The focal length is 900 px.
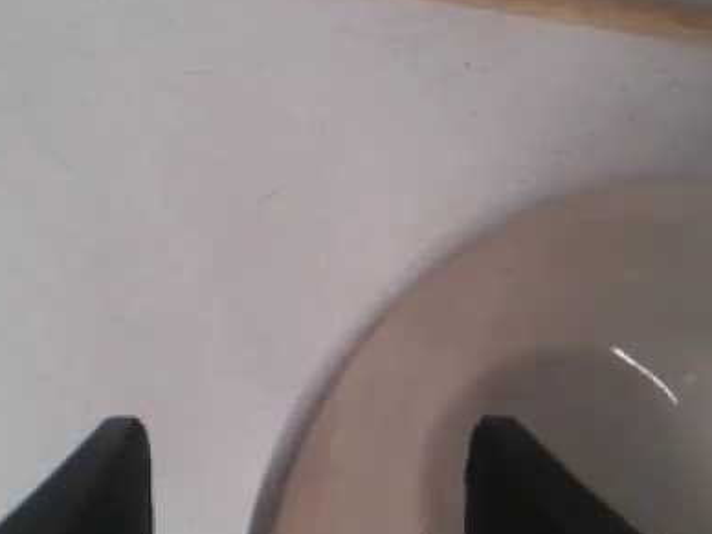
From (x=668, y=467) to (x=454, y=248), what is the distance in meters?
0.054

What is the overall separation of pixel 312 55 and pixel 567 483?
0.090 metres

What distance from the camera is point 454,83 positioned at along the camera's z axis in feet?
0.535

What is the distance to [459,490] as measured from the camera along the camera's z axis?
161mm

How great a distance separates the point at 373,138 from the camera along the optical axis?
0.528 ft

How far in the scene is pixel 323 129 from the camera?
0.159 metres

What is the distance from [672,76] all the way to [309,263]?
75 mm

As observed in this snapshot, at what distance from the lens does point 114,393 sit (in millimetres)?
154

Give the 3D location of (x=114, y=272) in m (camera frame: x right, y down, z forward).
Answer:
(-0.042, 0.001, 0.154)

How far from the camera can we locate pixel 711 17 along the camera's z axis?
0.168 meters

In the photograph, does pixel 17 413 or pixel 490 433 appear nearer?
pixel 490 433

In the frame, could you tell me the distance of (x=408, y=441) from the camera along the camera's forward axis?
0.159 m

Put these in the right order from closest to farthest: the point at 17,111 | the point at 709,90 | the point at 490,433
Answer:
1. the point at 490,433
2. the point at 17,111
3. the point at 709,90

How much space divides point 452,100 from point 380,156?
0.017m

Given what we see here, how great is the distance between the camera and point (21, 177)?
151mm

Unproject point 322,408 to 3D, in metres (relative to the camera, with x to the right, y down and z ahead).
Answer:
(-0.006, 0.025, 0.159)

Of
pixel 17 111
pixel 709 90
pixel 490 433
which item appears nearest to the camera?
pixel 490 433

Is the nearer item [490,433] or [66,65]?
[490,433]

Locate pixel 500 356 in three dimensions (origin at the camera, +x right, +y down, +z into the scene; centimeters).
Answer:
(2.5, 1.6, 16.1)

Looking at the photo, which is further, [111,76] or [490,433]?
[111,76]

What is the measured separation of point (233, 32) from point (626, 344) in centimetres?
8.8

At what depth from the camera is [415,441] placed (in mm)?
159
